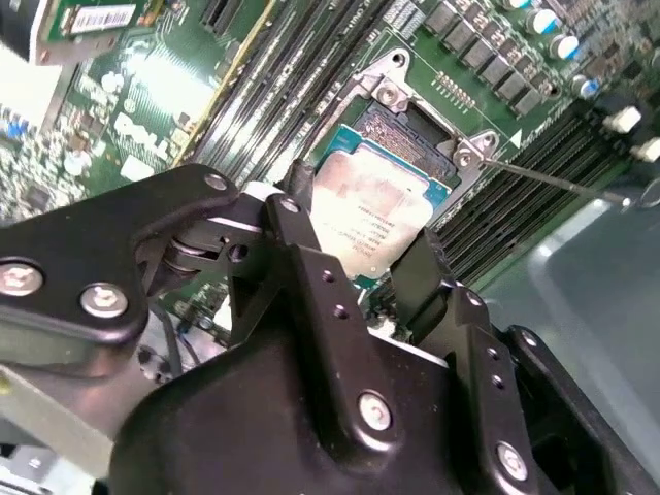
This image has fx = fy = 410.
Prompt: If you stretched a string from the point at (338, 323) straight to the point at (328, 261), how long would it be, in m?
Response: about 0.020 m

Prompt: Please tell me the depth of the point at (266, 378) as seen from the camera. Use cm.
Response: about 6.6 cm

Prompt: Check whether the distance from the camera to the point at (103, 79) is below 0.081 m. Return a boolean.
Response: false

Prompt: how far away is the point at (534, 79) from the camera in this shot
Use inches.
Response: about 6.8 in

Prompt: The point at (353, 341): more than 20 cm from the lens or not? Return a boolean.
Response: false

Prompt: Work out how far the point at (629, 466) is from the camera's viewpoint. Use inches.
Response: about 3.3 in

